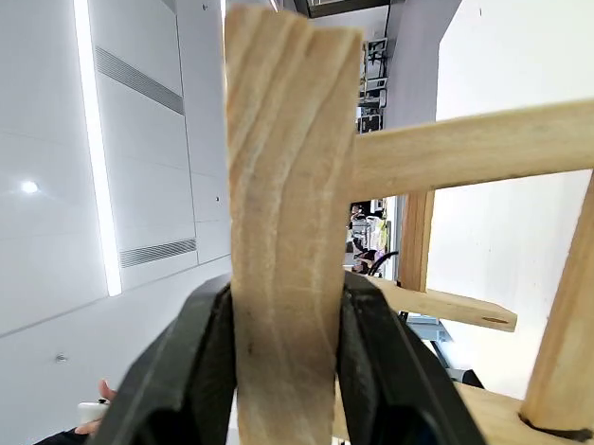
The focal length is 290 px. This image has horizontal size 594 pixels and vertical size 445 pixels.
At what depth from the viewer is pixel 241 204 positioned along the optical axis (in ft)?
0.241

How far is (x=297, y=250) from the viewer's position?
0.073 metres

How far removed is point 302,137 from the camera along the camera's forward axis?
0.072 meters

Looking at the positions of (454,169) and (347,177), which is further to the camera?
(454,169)

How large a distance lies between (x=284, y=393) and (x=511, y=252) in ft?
1.318

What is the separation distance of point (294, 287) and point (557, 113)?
0.337 feet

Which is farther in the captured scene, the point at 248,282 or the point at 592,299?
the point at 592,299

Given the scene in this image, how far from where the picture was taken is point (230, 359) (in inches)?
2.89

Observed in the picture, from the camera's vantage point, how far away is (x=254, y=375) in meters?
0.077

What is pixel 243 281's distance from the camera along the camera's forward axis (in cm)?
7.4

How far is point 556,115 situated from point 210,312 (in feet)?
0.401

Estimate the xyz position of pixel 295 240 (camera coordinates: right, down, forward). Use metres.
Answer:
(-0.001, 0.005, 0.073)

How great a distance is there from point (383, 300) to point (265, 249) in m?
0.032

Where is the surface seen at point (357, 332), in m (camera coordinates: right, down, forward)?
(0.014, 0.025, 0.063)

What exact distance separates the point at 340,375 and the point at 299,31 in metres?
0.088

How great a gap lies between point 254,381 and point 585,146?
127mm

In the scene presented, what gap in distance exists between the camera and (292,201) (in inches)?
2.87

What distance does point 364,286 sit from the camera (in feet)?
0.247

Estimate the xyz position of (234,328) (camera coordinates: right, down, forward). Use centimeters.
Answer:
(-1.7, 2.8, 7.5)

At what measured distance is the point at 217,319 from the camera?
0.067 m

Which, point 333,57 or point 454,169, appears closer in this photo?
point 333,57
